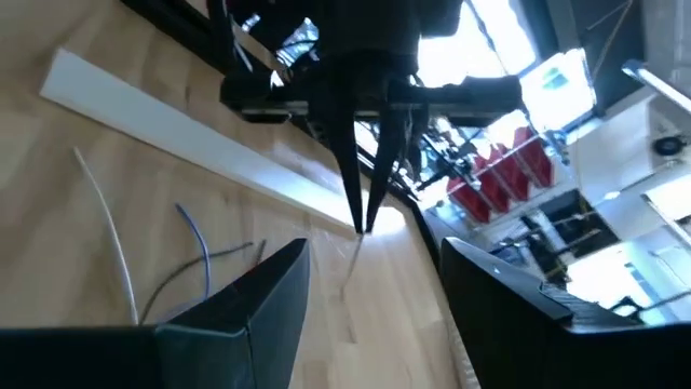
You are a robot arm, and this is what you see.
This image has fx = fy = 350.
### What's the left/right, up/down, in/out move that gets the jaws onto the white strip at pixel column 80, row 86?
0.211 m to the left, 0.041 m up and 0.177 m forward

